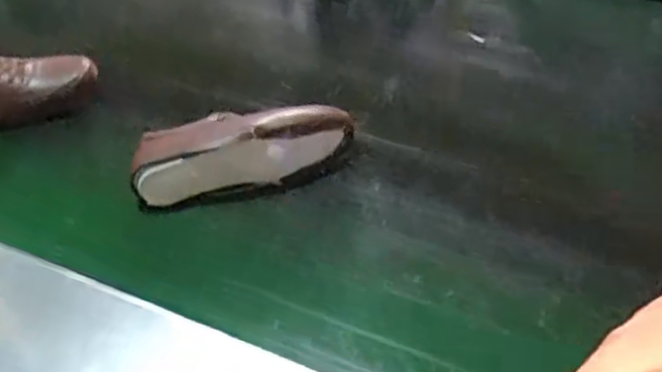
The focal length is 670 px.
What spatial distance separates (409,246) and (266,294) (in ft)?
0.560

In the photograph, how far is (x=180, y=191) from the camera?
818 millimetres

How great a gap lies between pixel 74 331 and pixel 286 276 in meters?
0.227

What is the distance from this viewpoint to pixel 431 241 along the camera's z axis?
2.596ft

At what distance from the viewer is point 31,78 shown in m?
0.959

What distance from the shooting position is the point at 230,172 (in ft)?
2.693

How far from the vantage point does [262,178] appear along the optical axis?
83.3 centimetres

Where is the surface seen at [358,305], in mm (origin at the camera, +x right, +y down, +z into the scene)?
(31, 128, 745)

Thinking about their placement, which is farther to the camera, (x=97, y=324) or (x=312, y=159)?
(x=312, y=159)

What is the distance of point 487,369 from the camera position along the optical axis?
68.5cm

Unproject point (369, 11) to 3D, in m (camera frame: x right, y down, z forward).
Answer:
(0.064, -0.286, 1.079)

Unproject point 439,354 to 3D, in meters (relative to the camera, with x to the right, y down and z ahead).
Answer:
(0.112, 0.170, 0.706)

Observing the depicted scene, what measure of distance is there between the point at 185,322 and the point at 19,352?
0.173 meters

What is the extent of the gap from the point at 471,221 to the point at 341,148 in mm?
183

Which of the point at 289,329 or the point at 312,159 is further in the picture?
the point at 312,159

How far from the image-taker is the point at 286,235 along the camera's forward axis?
2.662 feet

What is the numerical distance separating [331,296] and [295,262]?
0.205 ft

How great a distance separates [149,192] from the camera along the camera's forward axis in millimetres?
815

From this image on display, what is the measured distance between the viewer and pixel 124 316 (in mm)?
722

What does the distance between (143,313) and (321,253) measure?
0.659 feet
